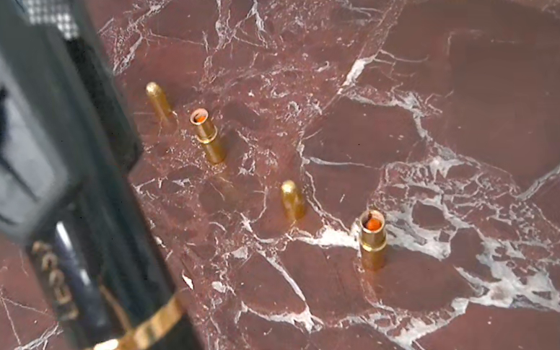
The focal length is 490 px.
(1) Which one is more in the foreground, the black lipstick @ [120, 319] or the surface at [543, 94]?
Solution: The black lipstick @ [120, 319]
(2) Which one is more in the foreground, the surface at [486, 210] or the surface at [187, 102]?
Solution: The surface at [486, 210]
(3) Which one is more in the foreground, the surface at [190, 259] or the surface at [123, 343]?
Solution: The surface at [123, 343]
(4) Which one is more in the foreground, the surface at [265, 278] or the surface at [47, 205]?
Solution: The surface at [47, 205]
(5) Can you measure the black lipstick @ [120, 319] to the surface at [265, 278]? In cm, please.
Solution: Roughly 33 cm
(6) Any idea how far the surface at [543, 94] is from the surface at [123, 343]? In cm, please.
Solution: Roughly 45 cm
